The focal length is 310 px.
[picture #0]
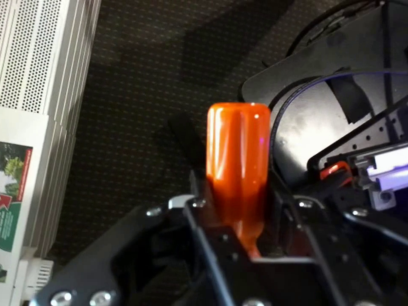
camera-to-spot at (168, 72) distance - 44.9 inches
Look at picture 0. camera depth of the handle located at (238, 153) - 5.7 inches
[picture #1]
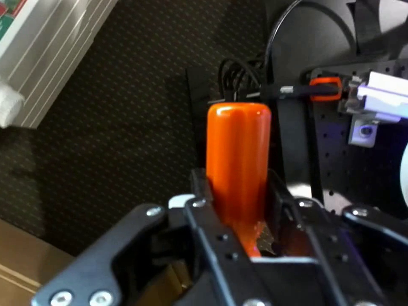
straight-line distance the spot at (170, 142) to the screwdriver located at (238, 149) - 38.1 inches
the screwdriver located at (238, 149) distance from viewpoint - 5.6 inches
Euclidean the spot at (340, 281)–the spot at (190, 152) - 41.1 inches
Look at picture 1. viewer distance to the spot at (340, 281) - 3.1 inches
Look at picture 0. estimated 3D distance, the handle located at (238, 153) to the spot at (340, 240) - 2.3 inches
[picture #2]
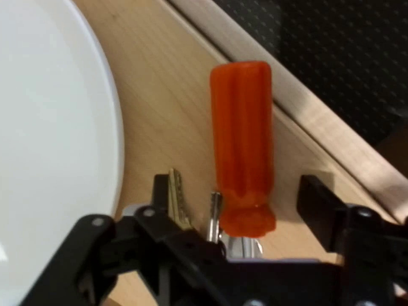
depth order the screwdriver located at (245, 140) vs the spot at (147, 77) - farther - the spot at (147, 77)
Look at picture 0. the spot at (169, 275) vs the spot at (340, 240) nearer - the spot at (340, 240)
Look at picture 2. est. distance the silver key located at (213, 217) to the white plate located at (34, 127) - 5.4 inches
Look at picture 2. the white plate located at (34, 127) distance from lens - 8.2 inches
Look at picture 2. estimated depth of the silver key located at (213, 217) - 7.1 inches
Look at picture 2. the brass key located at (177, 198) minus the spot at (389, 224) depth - 2.2 inches
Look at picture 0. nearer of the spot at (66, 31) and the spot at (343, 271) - the spot at (343, 271)
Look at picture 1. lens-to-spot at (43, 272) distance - 31.3 inches
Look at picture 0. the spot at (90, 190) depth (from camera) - 40.9 inches
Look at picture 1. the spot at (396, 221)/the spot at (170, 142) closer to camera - the spot at (396, 221)
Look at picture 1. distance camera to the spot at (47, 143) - 39.1 inches
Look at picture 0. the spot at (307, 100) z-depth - 17.6 inches
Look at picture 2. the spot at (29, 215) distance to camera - 8.8 inches
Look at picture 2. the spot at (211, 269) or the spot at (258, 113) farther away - the spot at (258, 113)
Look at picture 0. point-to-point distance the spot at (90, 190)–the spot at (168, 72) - 19.8 inches
